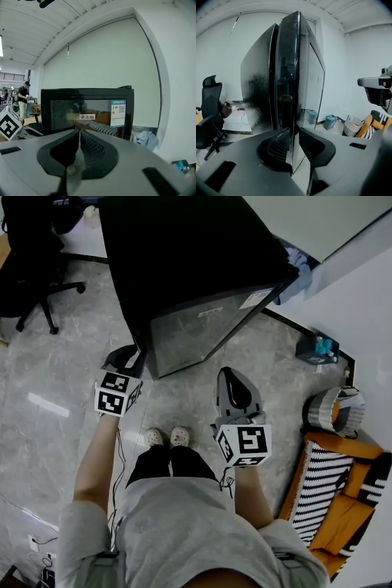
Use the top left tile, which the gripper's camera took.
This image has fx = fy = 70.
Would you say the surface at (53, 56) or the surface at (47, 117) is farther from the camera? Answer in a sentence.
=> Of the surface at (53, 56) and the surface at (47, 117), the camera is farther from the surface at (53, 56).
How far does the camera sit from the fridge at (85, 109)? Answer in a sentence.
=> Measured from the camera, the fridge at (85, 109) is 237 mm away.
Now find how far the fridge at (85, 109) is from the surface at (53, 56). Answer in a sentence.
=> The straight-line distance between the surface at (53, 56) and the fridge at (85, 109) is 2639 mm.
Report the depth value at the surface at (113, 59). Answer in a sentence.
=> In this image, the depth of the surface at (113, 59) is roughly 1009 mm.
Can you tell if the surface at (111, 59) is more than 2000 mm away from the camera? Yes or no?
=> No.
Would you say the surface at (61, 39) or the surface at (37, 68) is farther from the camera? Answer in a sentence.
=> Of the surface at (61, 39) and the surface at (37, 68), the more remote from the camera is the surface at (37, 68).
